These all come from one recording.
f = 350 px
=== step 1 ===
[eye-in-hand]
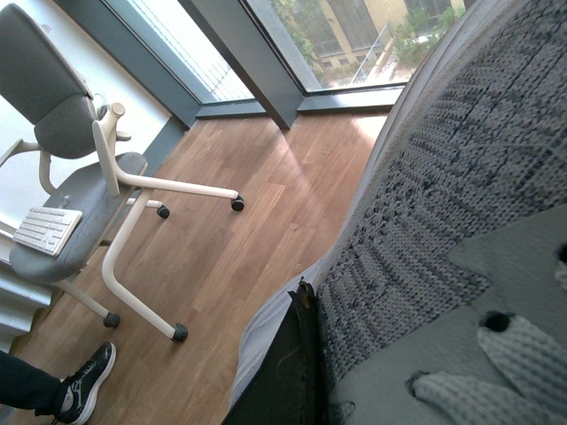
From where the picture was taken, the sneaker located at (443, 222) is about 72 mm away.
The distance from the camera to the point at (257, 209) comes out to 1244 mm.
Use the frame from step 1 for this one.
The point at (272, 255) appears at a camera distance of 1065 mm.
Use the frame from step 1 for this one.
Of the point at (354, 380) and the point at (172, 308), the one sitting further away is the point at (172, 308).
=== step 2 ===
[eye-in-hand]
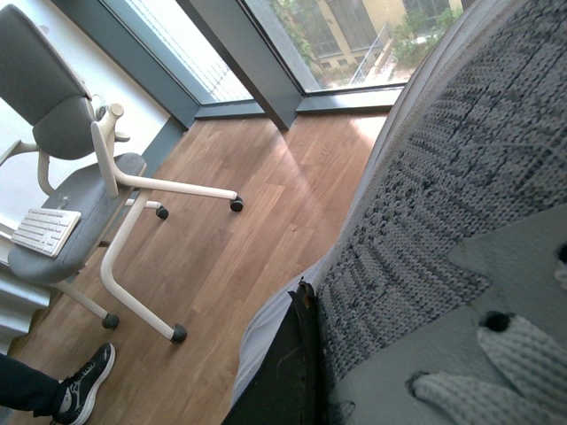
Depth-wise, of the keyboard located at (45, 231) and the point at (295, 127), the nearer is the keyboard located at (45, 231).
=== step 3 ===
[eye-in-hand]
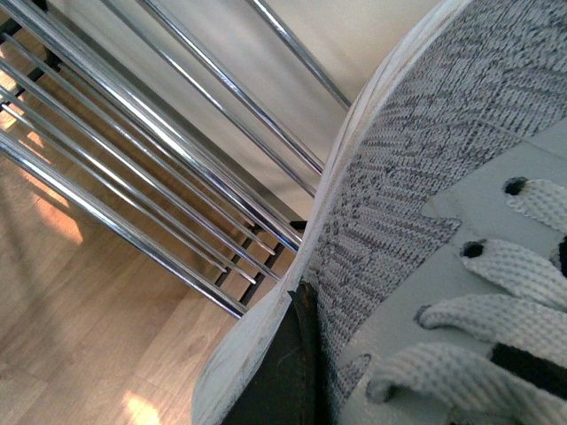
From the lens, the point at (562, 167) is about 62 mm away.
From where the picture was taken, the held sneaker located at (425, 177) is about 78 mm away.
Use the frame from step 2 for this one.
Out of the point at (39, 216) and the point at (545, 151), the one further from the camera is the point at (39, 216).
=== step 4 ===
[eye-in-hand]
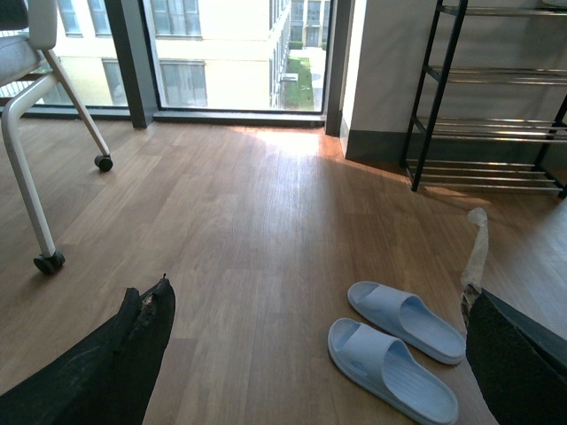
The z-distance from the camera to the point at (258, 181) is 1186 mm.
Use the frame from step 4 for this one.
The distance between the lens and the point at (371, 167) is 1298 mm.
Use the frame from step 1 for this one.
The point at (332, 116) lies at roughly 1353 mm from the camera.
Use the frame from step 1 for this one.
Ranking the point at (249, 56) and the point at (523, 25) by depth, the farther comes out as the point at (249, 56).
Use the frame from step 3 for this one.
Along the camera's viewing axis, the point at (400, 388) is 60 mm out.
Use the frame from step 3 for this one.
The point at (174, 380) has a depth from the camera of 664 mm.
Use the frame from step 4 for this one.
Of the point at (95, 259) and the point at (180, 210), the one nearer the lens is the point at (95, 259).
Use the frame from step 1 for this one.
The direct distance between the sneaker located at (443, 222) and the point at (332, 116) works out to 1347 mm.
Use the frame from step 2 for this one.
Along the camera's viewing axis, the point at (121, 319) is 1309 mm out.
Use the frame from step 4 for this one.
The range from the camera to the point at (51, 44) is 851 mm.
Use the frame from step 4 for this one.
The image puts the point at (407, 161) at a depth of 1293 mm.
